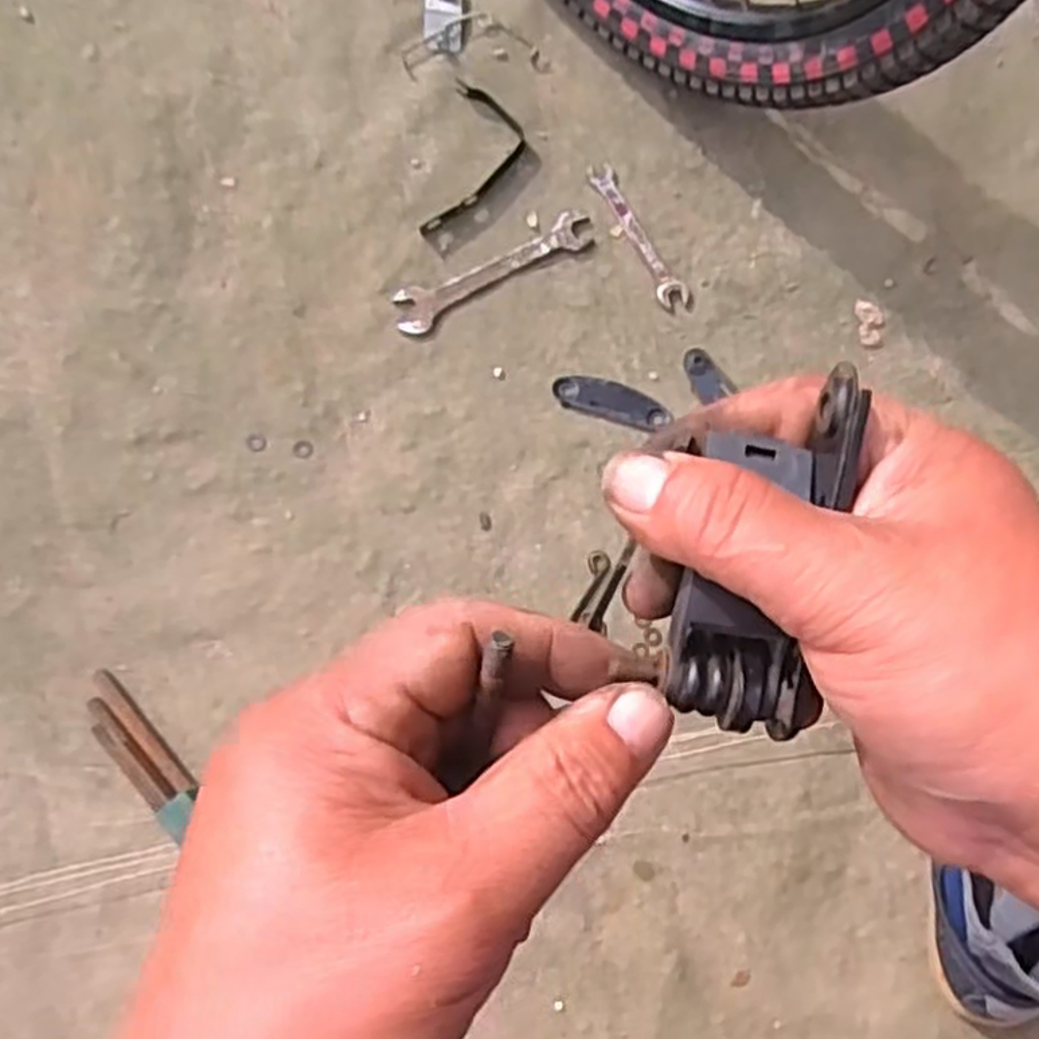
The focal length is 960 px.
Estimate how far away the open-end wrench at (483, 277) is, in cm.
67.8
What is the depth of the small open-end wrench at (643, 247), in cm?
68.7
